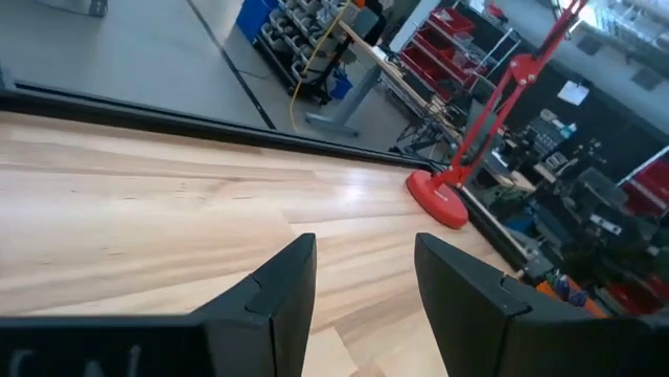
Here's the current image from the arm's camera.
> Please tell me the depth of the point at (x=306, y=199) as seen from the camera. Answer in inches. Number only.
17.2
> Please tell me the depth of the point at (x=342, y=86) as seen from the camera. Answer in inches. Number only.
138.3
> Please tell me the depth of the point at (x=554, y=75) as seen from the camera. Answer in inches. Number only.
168.7
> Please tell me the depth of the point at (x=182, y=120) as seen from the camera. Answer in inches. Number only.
14.7
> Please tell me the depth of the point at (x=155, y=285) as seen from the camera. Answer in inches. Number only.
9.5
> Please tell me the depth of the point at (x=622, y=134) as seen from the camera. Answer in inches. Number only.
151.0
